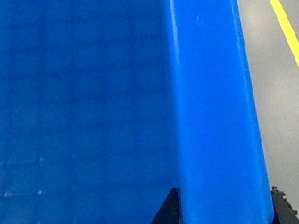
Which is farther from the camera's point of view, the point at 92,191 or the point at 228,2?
the point at 92,191

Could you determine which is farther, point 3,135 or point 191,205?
point 3,135

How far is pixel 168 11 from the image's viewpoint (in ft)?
0.27

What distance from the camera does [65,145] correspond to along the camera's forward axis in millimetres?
242

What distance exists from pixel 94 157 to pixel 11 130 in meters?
0.06

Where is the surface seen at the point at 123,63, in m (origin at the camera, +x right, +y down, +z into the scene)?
(-0.018, -0.035, 0.258)

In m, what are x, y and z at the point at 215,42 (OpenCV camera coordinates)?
(0.015, -0.015, 0.078)

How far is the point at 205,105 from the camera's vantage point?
0.07 m

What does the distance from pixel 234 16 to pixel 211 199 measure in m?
0.04

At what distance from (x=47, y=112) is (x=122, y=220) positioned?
0.293 feet

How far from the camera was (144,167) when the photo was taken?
0.762 feet

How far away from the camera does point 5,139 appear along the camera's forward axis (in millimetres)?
247

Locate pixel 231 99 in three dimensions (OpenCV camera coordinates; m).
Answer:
(0.017, -0.003, 0.074)

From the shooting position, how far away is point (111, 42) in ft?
0.86

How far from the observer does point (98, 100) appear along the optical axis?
0.25 m

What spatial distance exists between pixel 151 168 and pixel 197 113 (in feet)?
0.53

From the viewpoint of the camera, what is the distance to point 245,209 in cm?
6.9

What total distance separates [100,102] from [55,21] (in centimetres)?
7.3

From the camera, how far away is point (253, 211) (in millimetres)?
69

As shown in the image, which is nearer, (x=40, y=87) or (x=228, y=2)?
(x=228, y=2)

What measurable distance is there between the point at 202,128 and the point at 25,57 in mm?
219
